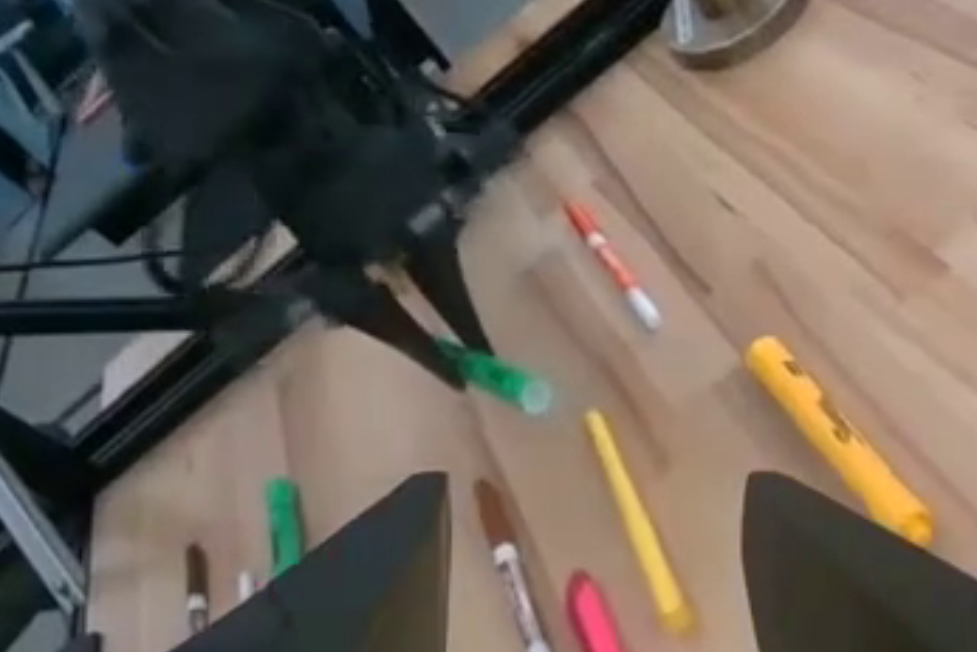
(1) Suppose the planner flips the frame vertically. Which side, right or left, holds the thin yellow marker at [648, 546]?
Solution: Right.
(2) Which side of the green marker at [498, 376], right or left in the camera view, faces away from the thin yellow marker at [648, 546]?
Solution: Left.
